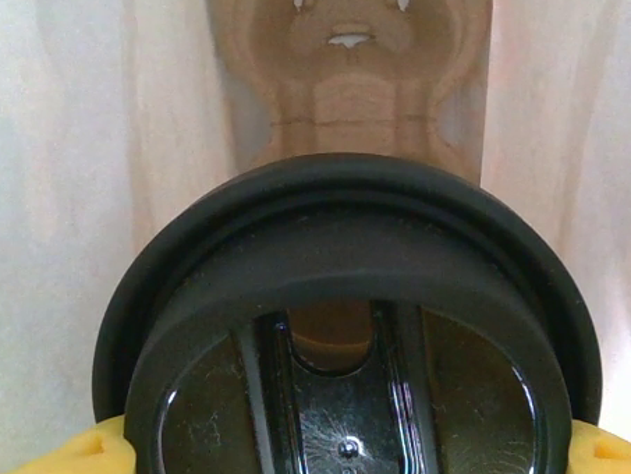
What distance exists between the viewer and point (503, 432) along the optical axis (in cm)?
7.8

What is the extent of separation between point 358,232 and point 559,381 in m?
0.037

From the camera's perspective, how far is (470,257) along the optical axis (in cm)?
8.2

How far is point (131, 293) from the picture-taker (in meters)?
0.089

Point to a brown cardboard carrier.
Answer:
(350, 46)

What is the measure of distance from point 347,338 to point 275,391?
0.044ft

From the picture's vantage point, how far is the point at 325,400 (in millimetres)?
84

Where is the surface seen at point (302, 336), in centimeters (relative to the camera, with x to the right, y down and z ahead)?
(-0.2, 1.5, 8.2)

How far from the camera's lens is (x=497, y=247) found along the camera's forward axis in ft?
0.288

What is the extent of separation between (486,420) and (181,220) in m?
0.055

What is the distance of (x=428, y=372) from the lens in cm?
7.8

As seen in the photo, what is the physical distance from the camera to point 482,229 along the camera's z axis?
87 mm

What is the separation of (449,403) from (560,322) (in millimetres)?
27

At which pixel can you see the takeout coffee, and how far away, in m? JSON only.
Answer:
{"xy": [350, 409], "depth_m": 0.084}

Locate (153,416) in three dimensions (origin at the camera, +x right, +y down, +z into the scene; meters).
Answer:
(-0.023, 0.025, 0.079)

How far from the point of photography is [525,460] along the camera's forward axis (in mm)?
75
